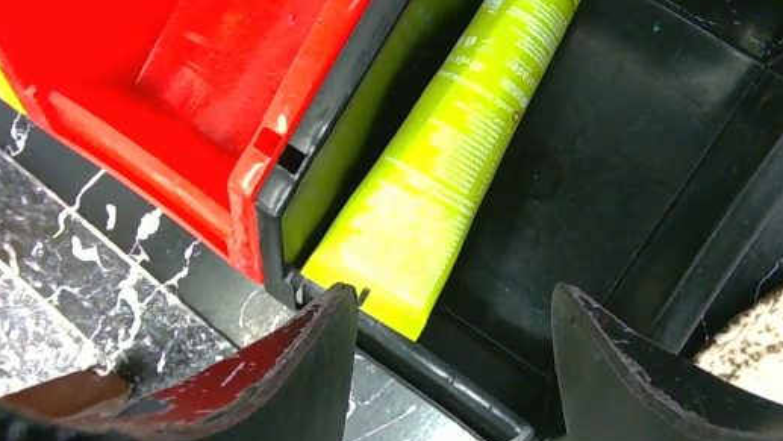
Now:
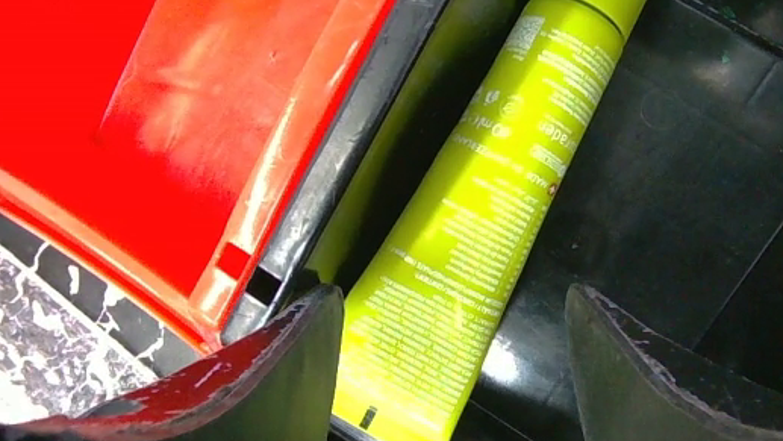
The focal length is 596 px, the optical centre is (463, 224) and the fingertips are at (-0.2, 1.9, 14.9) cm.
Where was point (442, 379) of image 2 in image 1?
[425, 264]
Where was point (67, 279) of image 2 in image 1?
[104, 217]
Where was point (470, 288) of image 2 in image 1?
[449, 189]
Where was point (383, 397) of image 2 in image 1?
[376, 279]
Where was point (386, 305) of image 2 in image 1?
[382, 202]
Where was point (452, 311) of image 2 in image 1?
[434, 208]
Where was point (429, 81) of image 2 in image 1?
[420, 29]
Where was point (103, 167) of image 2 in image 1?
[142, 110]
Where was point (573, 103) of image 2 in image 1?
[533, 48]
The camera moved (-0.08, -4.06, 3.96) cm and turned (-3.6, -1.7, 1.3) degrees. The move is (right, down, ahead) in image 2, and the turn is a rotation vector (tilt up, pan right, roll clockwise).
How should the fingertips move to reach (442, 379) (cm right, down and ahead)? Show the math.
Same point in image 1: (425, 264)
Lens distortion: small
Corrected for the turn = (425, 264) rotated by (3.6, 1.7, -1.3) degrees = (443, 227)
Parallax in y = 227 - 379 = -152 px
Pixels from centre = 227 - 224 = 3 px
Depth = (focal length · move down - pixels from centre · move ahead) / parallax = (596 · (-4.06) - 3 · 3.96) / (-152) = (-2419.76 - 11.88) / (-152) = -2431.64 / (-152) = 16.0 cm
Right of the camera = (x - centre x) · depth / focal length = (442 - 463) · 16.0 / 596 = -0.6 cm
Down from the camera = (y - centre y) · depth / focal length = (379 - 224) · 16.0 / 596 = 4.2 cm
From the fingertips = (right, down, depth) - fingertips = (-0.6, 4.2, 16.0) - (-0.2, 1.9, 14.9) = (-0.4, 2.3, 1.1) cm
Would the fingertips close on that exact spot? no
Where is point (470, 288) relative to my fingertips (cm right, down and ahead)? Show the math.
Same point in image 1: (449, 189)
Lens distortion: small
Corrected for the turn = (449, 189) rotated by (3.6, 1.7, -1.3) degrees = (465, 151)
Parallax in y = 151 - 288 = -137 px
Pixels from centre = 151 - 224 = -73 px
Depth = (focal length · move down - pixels from centre · move ahead) / parallax = (596 · (-4.06) - (-73) · 3.96) / (-137) = (-2419.76 - (-289.08)) / (-137) = -2130.68 / (-137) = 15.6 cm
Right of the camera = (x - centre x) · depth / focal length = (470 - 463) · 15.6 / 596 = 0.2 cm
Down from the camera = (y - centre y) · depth / focal length = (288 - 224) · 15.6 / 596 = 1.7 cm
From the fingertips = (right, down, depth) - fingertips = (0.2, 1.7, 15.6) - (-0.2, 1.9, 14.9) = (0.4, -0.2, 0.7) cm
Would the fingertips close on that exact spot? maybe
